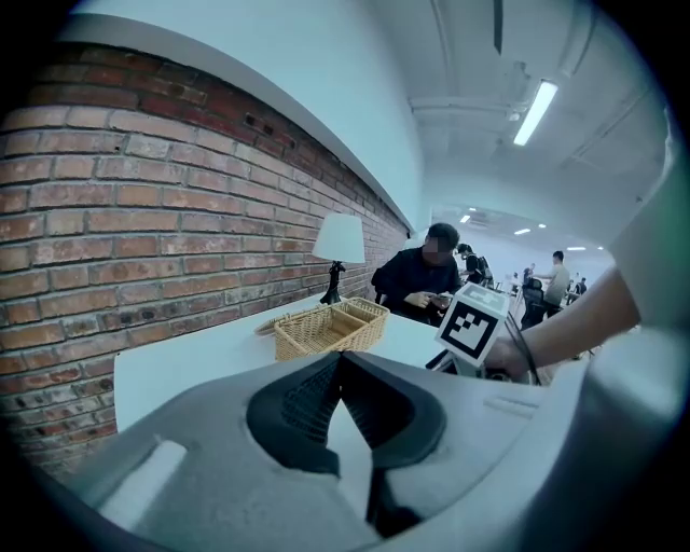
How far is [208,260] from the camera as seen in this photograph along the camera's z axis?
394 millimetres

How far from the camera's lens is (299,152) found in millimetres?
561

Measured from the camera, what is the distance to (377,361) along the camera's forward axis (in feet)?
0.299

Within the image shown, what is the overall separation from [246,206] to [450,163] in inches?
143.31

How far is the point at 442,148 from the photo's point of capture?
7.520 feet

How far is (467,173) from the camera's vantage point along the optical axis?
7.565ft

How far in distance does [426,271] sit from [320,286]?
0.718m

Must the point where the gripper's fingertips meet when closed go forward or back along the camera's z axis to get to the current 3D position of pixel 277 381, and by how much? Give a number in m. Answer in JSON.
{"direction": "back", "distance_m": 0.042}

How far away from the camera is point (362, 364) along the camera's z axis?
3.43 inches

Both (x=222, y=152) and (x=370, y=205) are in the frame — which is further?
(x=370, y=205)

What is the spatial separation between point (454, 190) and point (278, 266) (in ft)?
11.193

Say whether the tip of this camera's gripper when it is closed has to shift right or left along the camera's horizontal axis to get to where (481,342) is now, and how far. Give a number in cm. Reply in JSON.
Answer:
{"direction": "right", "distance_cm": 14.2}

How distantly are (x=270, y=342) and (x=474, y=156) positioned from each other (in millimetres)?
3982

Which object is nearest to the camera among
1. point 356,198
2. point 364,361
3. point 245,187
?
point 364,361

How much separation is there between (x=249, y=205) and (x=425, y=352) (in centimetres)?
70.4

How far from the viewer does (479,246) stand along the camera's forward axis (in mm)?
3394

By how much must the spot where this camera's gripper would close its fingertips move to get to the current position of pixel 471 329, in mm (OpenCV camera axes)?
(136, 8, 38)

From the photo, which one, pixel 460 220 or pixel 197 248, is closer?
pixel 197 248

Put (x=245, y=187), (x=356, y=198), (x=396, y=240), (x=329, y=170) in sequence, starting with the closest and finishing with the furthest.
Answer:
(x=245, y=187)
(x=329, y=170)
(x=356, y=198)
(x=396, y=240)

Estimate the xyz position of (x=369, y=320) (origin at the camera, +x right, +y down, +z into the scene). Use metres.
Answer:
(0.076, 0.130, 0.440)

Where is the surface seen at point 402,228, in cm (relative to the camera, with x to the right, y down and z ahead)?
(94.6, -72.2, 240.1)

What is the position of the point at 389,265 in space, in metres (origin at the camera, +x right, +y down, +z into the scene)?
(0.343, -0.061, 1.142)

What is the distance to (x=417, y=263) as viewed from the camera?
1.059 metres

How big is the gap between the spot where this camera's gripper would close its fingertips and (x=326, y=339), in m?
0.337

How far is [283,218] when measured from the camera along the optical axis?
0.592 meters

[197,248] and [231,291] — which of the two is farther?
[231,291]
